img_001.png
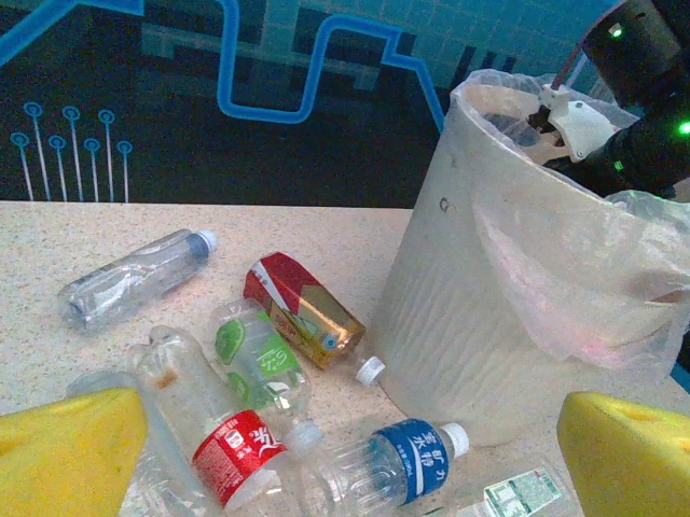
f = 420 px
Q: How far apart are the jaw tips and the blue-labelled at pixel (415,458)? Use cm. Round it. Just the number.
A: 29
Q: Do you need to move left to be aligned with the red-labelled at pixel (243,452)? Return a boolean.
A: True
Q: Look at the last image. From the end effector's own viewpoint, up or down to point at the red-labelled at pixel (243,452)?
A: down
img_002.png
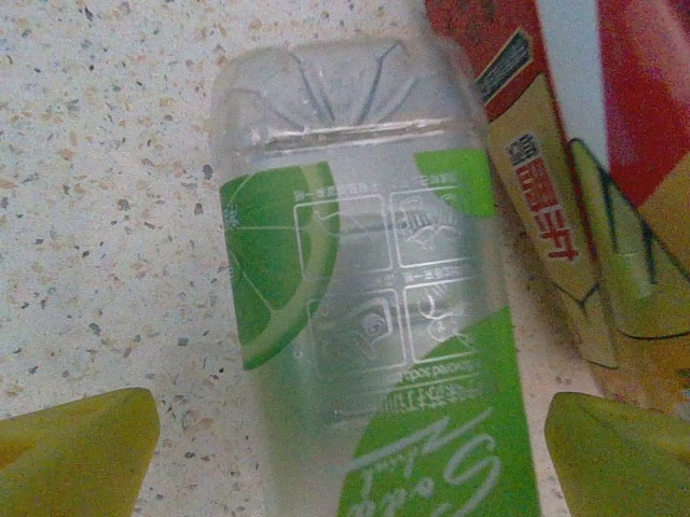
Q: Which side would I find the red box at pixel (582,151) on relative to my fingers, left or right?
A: right
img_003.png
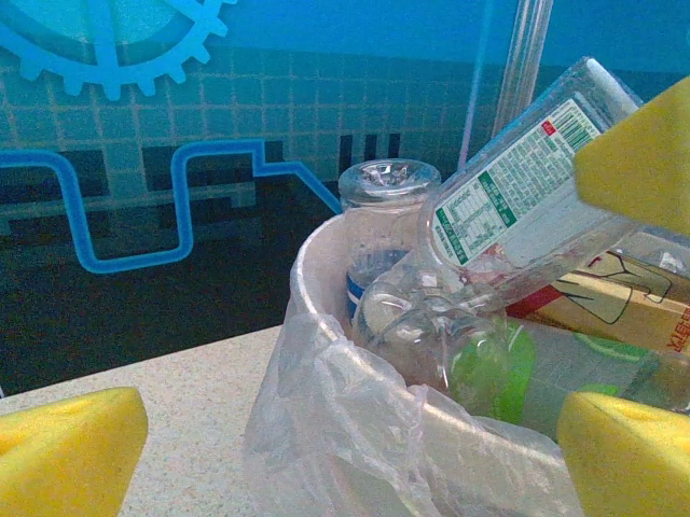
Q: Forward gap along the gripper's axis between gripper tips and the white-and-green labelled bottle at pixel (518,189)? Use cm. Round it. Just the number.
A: 9
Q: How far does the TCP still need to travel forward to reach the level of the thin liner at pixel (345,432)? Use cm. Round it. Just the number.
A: 3
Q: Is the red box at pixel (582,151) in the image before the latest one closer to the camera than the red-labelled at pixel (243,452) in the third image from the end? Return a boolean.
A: True
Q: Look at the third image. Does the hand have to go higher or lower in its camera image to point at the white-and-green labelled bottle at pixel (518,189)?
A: up
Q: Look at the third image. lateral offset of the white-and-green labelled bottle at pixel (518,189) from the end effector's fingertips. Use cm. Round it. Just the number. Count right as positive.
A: +7
